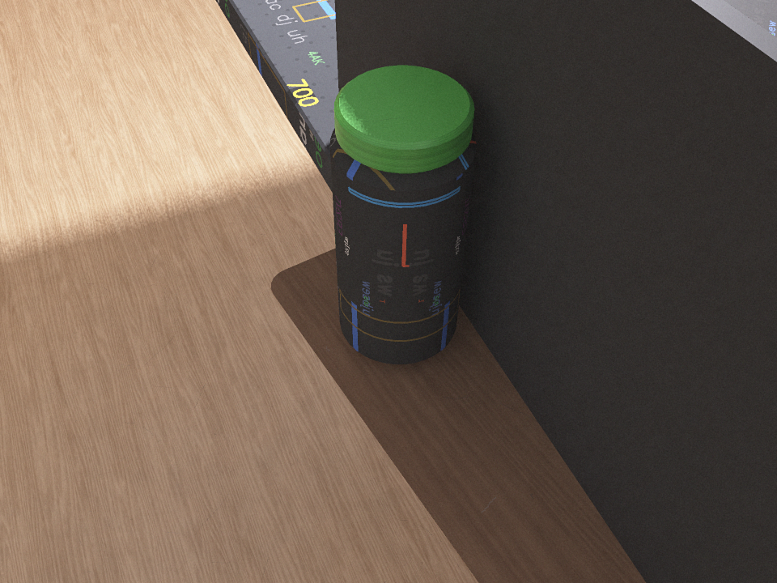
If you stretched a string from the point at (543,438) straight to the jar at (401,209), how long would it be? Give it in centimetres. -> 13.3cm
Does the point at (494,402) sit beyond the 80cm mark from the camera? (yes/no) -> no
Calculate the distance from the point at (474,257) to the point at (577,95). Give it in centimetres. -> 13.3cm
